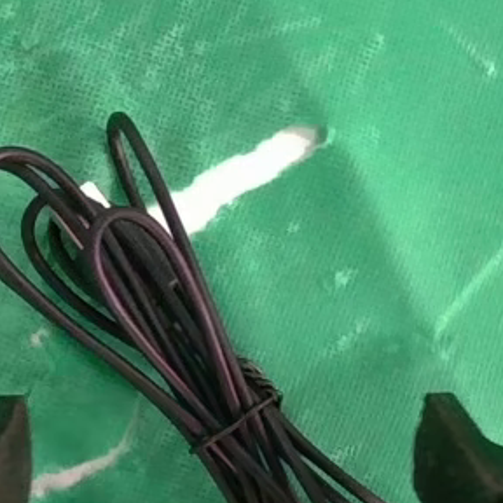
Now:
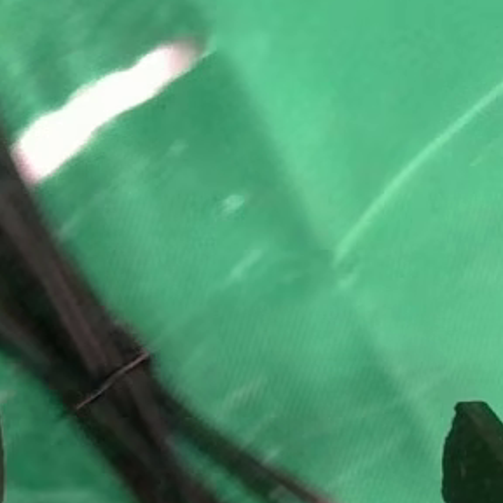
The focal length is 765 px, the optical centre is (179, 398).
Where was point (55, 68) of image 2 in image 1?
[184, 151]
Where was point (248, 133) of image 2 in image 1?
[360, 214]
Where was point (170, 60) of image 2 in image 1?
[290, 146]
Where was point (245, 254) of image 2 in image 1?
[353, 325]
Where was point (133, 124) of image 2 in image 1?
[254, 204]
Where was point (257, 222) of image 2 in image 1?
[364, 297]
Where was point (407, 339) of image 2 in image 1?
[500, 408]
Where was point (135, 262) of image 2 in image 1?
[252, 330]
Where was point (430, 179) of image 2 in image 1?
out of view
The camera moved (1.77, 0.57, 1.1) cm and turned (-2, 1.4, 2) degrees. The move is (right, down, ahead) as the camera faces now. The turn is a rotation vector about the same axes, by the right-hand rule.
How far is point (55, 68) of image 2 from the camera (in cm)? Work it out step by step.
Match in image 1: (184, 151)
Lens distortion: small
Corrected for the turn = (184, 151) rotated by (2, -1.4, -2) degrees = (156, 121)
Parallax in x = 156 − 55 = 101 px
Pixels from centre = 156 − 179 = -23 px
Depth = (focal length × move right − pixels from centre × move ahead) ÷ parallax = (765 × 1.77 − (-23) × 1.1) ÷ 101 = (1354.05 − (-25.3)) ÷ 101 = 1379.35 ÷ 101 = 13.7 cm
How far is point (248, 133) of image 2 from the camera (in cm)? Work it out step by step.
Match in image 1: (360, 214)
Lens distortion: small
Corrected for the turn = (360, 214) rotated by (2, -1.4, -2) degrees = (335, 181)
Parallax in x = 335 − 248 = 87 px
Pixels from centre = 335 − 179 = 156 px
Depth = (focal length × move right − pixels from centre × move ahead) ÷ parallax = (765 × 1.77 − 156 × 1.1) ÷ 87 = (1354.05 − 171.6) ÷ 87 = 1182.45 ÷ 87 = 13.6 cm
